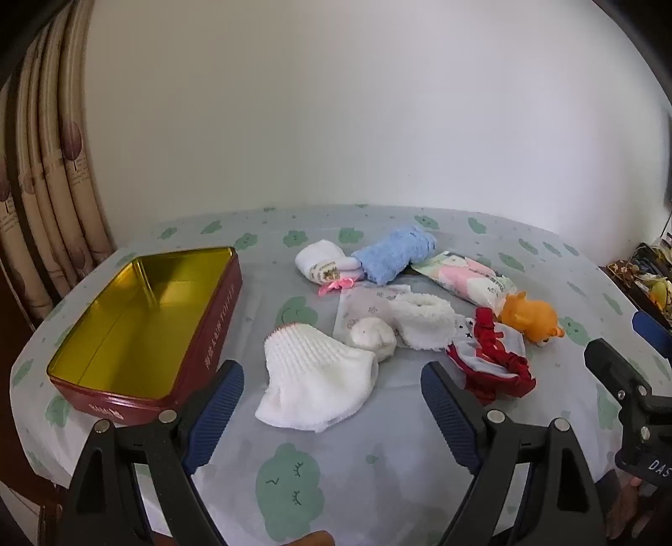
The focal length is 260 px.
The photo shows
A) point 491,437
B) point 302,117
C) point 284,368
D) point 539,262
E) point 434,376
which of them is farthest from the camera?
point 302,117

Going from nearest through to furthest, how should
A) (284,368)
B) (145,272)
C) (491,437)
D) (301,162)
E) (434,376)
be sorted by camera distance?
(491,437) < (434,376) < (284,368) < (145,272) < (301,162)

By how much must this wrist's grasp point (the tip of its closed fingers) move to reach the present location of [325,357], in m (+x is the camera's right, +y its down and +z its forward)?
(-0.004, 0.016, 0.056)

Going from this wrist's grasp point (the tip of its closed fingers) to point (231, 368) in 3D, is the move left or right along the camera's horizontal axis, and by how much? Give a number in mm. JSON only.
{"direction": "left", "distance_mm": 41}

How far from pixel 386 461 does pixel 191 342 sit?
167 millimetres

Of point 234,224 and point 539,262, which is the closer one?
point 539,262

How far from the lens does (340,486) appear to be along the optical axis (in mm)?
132

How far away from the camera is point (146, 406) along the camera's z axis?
12.7 cm

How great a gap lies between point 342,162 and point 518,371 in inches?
20.33

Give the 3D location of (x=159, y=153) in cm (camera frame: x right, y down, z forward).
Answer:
(-44.6, -35.3, 49.1)

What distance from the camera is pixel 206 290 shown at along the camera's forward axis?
0.320 meters

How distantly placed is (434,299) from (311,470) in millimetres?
173

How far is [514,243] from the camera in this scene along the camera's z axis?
1.455 feet

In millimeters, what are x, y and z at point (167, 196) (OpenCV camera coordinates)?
(-446, -253, 565)

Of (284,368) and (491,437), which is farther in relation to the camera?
(284,368)

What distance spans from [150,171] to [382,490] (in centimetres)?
79.4

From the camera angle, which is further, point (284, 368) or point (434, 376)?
point (284, 368)

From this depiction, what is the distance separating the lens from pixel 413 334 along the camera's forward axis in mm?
218

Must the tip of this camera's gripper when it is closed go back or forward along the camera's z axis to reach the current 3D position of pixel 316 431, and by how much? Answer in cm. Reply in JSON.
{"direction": "forward", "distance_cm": 3.7}

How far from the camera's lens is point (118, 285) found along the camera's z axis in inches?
10.29

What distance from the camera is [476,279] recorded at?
0.931ft

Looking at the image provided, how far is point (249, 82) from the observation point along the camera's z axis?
1.328ft

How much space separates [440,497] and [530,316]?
203 millimetres

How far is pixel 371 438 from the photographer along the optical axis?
0.163m

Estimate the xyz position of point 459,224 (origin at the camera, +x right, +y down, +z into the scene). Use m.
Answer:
(0.281, -0.143, 0.503)

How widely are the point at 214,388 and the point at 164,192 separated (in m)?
0.697

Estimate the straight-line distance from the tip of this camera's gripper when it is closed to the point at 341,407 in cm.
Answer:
5.6
